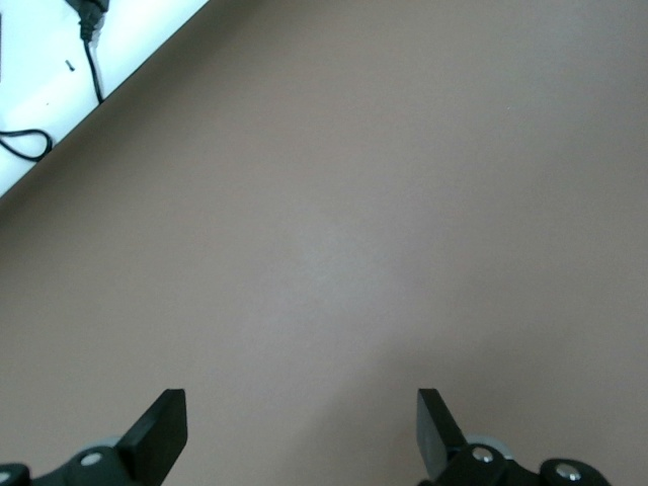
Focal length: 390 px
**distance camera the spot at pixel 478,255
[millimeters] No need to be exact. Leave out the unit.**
395

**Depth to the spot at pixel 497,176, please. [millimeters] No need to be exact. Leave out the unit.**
408

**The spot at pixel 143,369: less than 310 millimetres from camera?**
Nope.

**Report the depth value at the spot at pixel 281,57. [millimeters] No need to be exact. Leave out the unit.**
462

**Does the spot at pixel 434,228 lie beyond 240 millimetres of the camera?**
Yep.

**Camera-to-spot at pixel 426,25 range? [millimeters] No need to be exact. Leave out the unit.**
450

